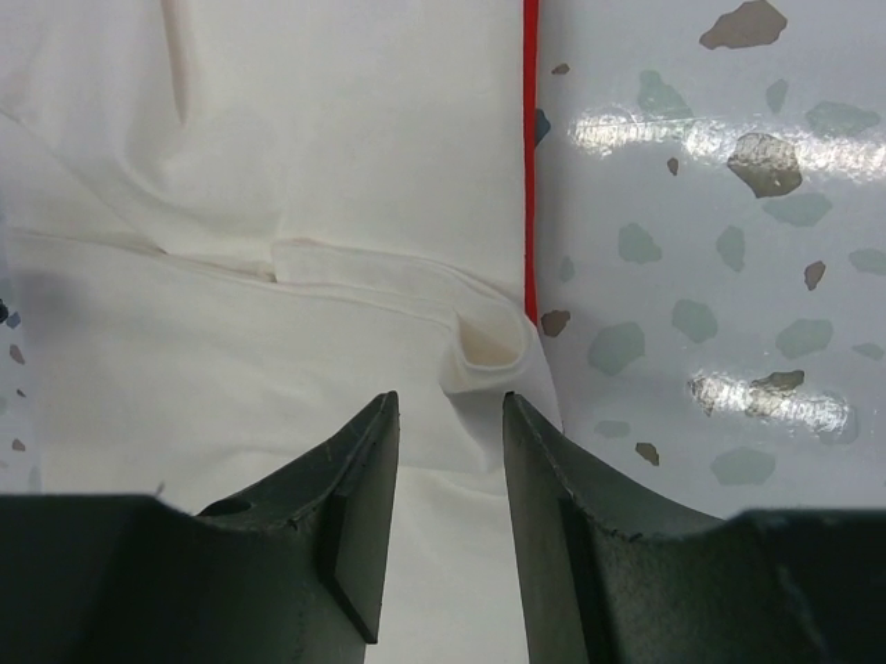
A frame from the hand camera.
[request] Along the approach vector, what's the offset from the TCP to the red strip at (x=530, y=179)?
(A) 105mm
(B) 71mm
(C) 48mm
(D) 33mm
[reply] (B) 71mm
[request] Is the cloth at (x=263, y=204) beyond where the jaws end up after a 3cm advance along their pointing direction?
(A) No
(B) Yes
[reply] (B) Yes
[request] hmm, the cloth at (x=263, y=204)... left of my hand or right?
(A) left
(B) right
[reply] (A) left
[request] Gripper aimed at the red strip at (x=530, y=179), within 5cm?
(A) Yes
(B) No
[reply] (A) Yes
